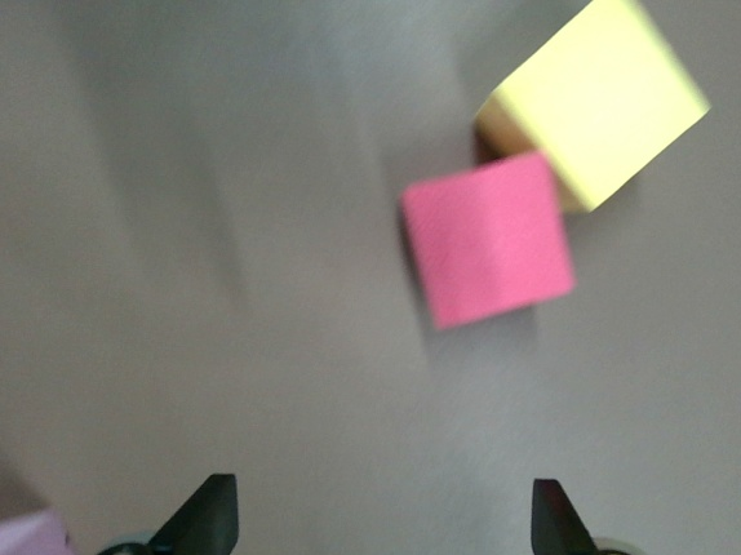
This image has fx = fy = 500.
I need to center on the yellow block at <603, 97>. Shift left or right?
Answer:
right
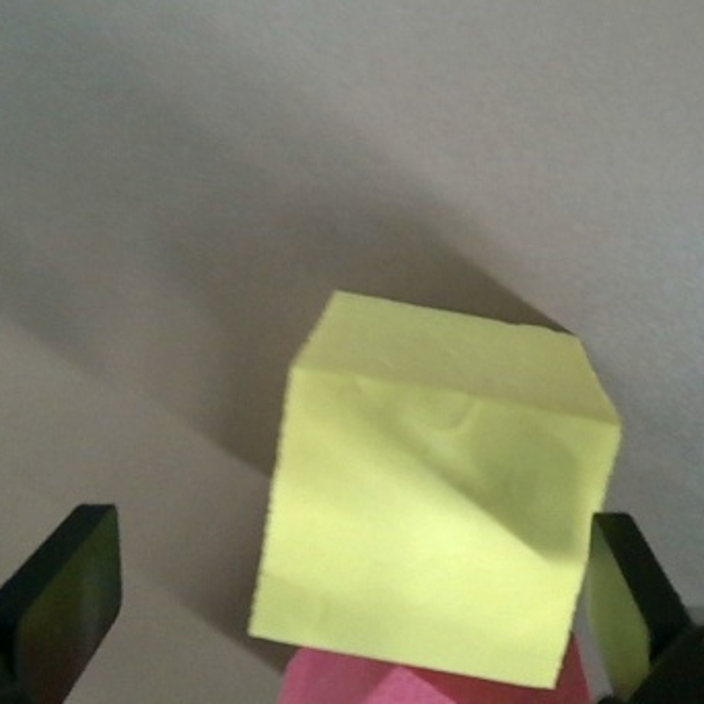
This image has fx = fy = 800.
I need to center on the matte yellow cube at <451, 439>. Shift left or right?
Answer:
right
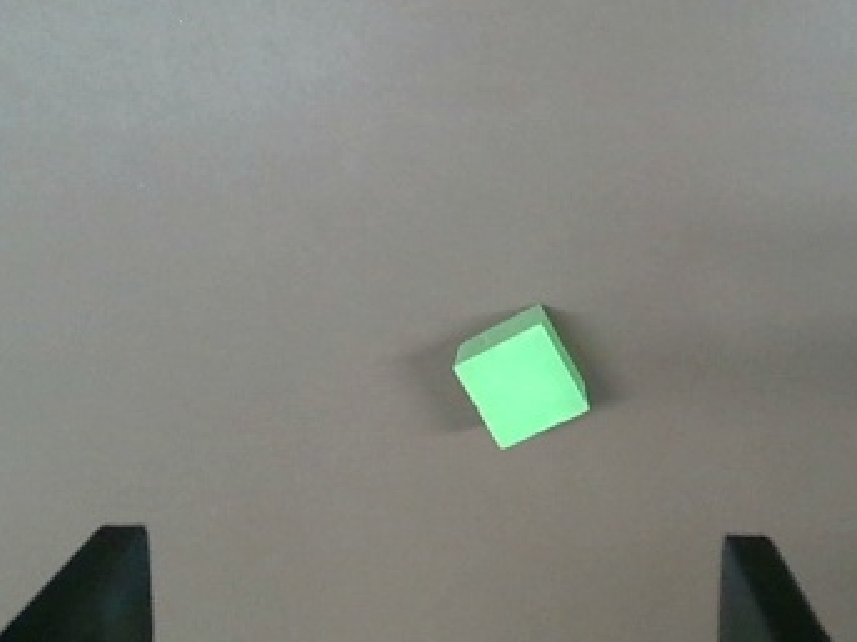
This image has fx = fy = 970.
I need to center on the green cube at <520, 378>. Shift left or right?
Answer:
right
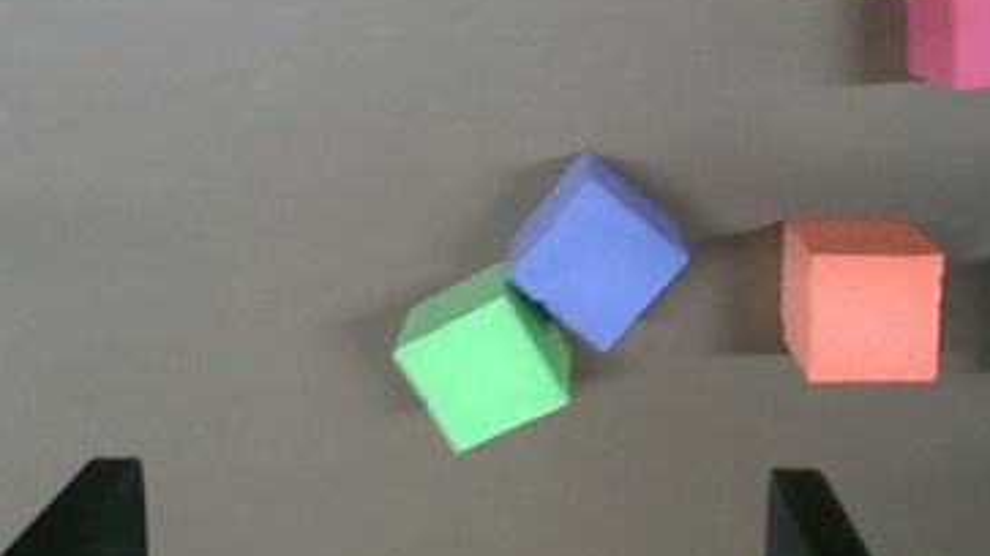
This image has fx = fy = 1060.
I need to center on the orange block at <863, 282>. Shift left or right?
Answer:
right
